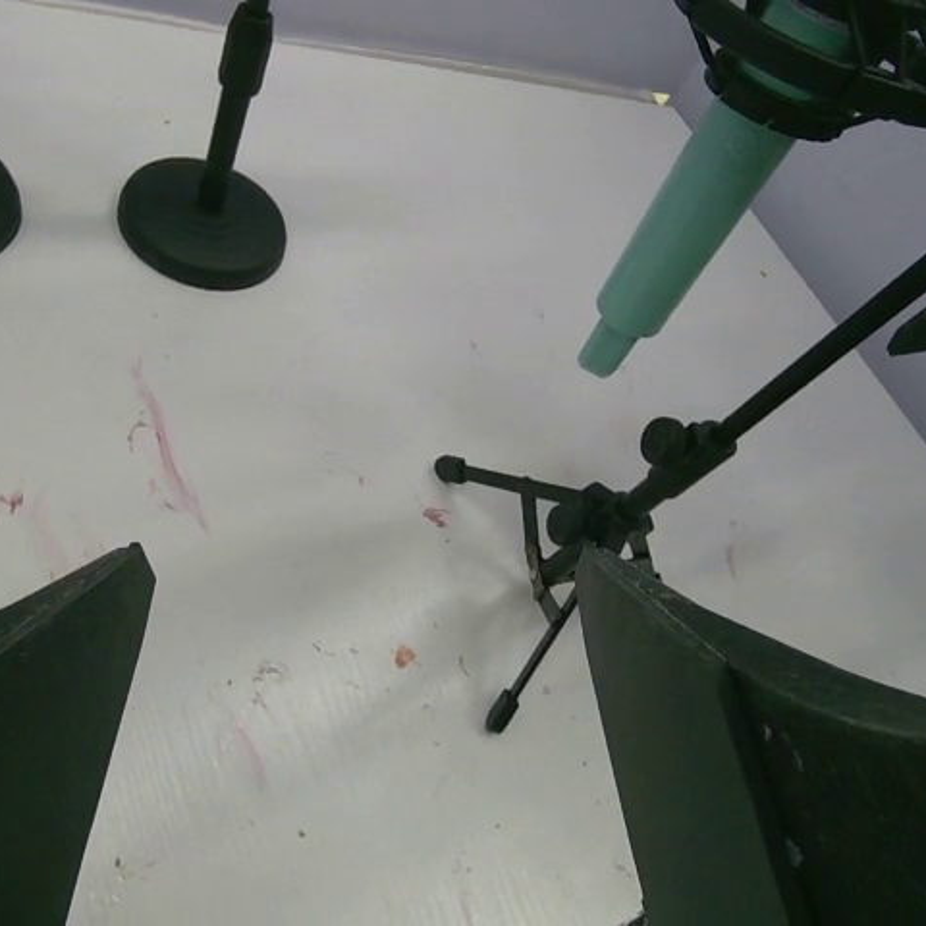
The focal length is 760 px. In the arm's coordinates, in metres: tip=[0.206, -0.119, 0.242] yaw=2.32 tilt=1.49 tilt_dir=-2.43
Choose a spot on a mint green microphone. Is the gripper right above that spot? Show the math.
Mint green microphone: pixel (730, 155)
Spot straight below the gripper: (181, 798)
Gap right in the picture ≈ 0.123 m
Gap up in the picture ≈ 0.171 m
Picture right, in the arm's axes = (cos(yaw), sin(yaw)) = (cos(2.32), sin(2.32)) = (-0.681, 0.732)
Picture up, in the arm's axes = (-sin(yaw), cos(yaw)) = (-0.732, -0.681)
Move = gap right × picture right + gap up × picture up = 0.123 × (-0.681, 0.732) + 0.171 × (-0.732, -0.681) = (-0.209, -0.026) m
New position = tip + move = (0.206, -0.119) + (-0.209, -0.026) = (-0.003, -0.145) m
Length of the move = √((-0.209)² + (-0.026)²) = 0.211 m
Lined up (within 0.02 m)? 0.211 ≥ 0.02, so no
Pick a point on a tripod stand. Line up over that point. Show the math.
Tripod stand: pixel (597, 516)
Spot straight below the gripper: (181, 798)
Gap right in the picture ≈ 0.175 m
Gap up in the picture ≈ 0.131 m
Picture right, in the arm's axes = (cos(yaw), sin(yaw)) = (cos(2.32), sin(2.32)) = (-0.681, 0.732)
Picture up, in the arm's axes = (-sin(yaw), cos(yaw)) = (-0.732, -0.681)
Move = gap right × picture right + gap up × picture up = 0.175 × (-0.681, 0.732) + 0.131 × (-0.732, -0.681) = (-0.215, 0.039) m
New position = tip + move = (0.206, -0.119) + (-0.215, 0.039) = (-0.009, -0.080) m
Length of the move = √((-0.215)² + 0.039²) = 0.219 m
Lined up already (within 0.02 m)? 0.219 ≥ 0.02, so no
